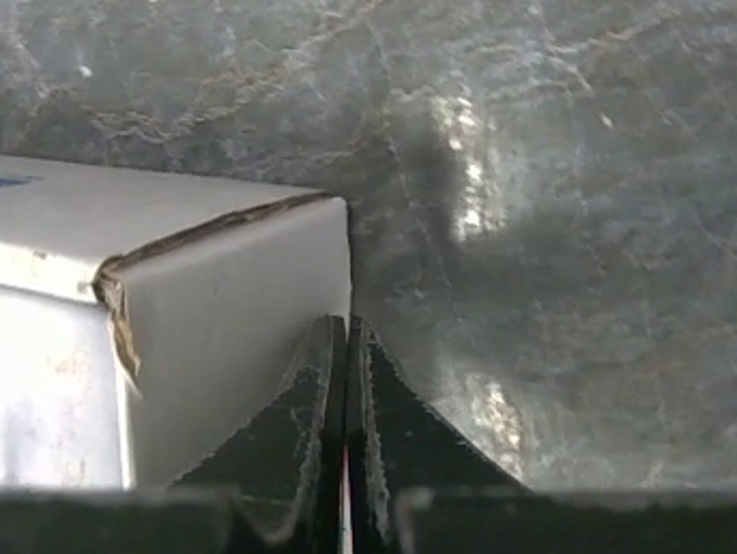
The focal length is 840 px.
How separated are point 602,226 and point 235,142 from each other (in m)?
0.073

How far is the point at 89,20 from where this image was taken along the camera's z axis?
17.4cm

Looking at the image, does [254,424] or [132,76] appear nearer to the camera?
[254,424]

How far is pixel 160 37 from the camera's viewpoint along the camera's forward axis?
0.167m

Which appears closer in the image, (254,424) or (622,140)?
(254,424)

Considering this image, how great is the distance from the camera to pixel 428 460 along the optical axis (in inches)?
3.42

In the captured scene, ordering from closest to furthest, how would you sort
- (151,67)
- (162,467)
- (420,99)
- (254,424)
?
1. (254,424)
2. (162,467)
3. (420,99)
4. (151,67)

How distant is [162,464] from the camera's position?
0.393 feet

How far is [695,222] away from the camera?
0.130 metres

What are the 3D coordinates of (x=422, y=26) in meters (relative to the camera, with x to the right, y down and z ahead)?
(0.009, -0.043, 0.141)

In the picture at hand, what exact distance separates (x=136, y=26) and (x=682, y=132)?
0.355ft

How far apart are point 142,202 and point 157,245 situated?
30 mm

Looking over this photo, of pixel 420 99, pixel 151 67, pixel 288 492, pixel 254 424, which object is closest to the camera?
pixel 288 492

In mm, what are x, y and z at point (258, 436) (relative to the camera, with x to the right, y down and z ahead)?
(-12, 18, 94)

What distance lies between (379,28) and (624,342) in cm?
6.8

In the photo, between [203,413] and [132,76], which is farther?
[132,76]

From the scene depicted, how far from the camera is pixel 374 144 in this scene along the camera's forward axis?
0.151m

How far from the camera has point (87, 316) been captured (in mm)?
111

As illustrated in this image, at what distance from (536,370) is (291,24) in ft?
0.251

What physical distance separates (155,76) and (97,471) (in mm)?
86

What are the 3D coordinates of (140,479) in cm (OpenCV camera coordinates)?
(-3.1, 2.8, 11.7)

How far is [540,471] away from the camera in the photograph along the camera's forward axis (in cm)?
15.3

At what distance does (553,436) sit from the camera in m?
0.150
